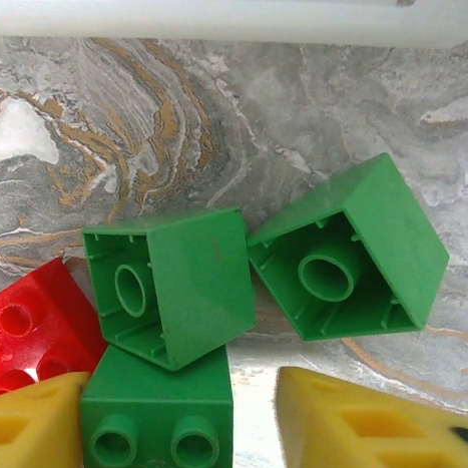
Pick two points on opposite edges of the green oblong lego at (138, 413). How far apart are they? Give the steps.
Real size ≈ 3.1 cm
Edges: (81, 413), (232, 413)
Size in the image = 232 − 81 = 151 px
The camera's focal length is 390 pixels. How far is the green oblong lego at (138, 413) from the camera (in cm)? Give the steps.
Distance = focal length × real size / size in the image = 390 × 3.1 / 151 = 8.0 cm
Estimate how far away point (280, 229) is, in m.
0.091
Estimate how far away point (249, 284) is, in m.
0.098
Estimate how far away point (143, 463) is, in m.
0.079
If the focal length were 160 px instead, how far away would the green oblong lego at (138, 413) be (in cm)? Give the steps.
Distance = focal length × real size / size in the image = 160 × 3.1 / 151 = 3.3 cm
